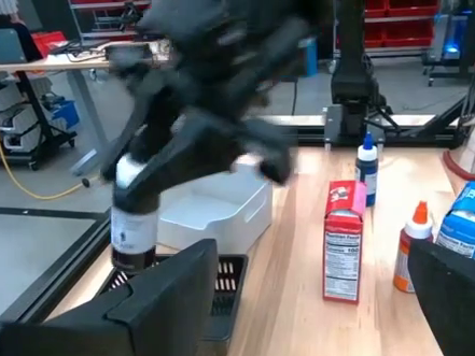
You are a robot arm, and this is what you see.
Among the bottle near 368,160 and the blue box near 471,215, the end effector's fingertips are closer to the blue box.
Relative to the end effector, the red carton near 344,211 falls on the right.
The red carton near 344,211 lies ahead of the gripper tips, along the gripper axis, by 220 millimeters.
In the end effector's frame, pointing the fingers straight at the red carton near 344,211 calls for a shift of 48 millimeters right and 75 millimeters down.
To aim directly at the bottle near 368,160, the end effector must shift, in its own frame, down.
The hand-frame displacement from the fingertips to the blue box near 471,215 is 162 millimeters right, 71 millimeters down and 200 millimeters forward.
